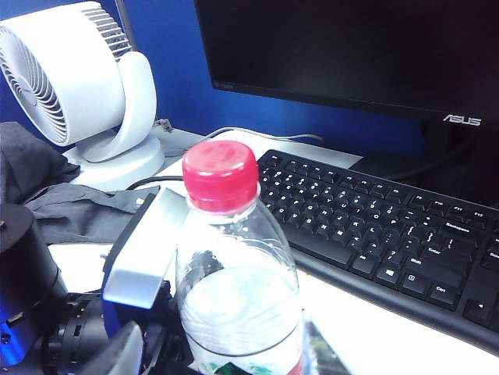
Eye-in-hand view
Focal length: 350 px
- The cap seen at column 220, row 173 less wide than 80 millimeters?
- Yes.
- Give an estimate of the distance between the white desk fan seen at column 70, row 86 and the cap seen at column 220, row 173.
- About 420 millimeters.
- Which is the far one, the white desk fan seen at column 70, row 86 or the cap seen at column 220, row 173?
- The white desk fan.
